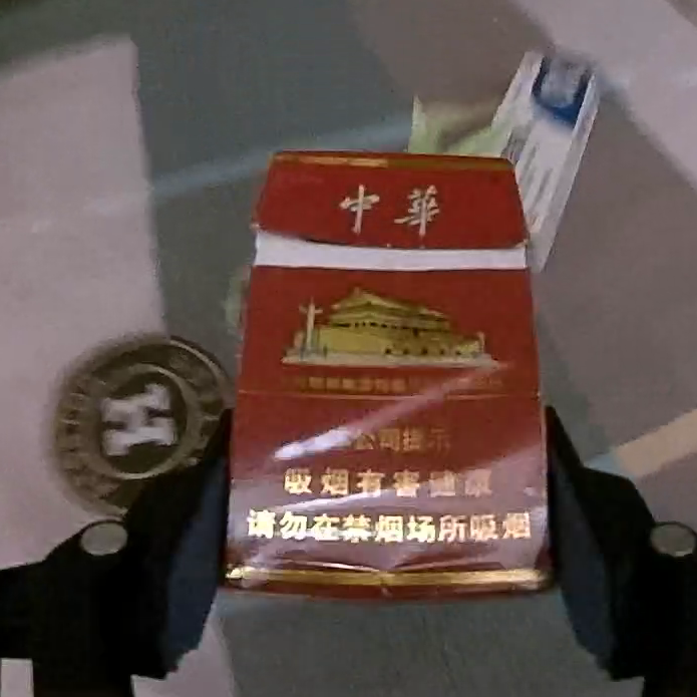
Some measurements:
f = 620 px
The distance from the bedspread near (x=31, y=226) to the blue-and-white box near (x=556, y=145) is 27.8 cm.
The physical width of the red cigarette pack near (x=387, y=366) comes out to 5.7 cm.
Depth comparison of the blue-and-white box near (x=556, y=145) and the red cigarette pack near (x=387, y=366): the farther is the blue-and-white box.
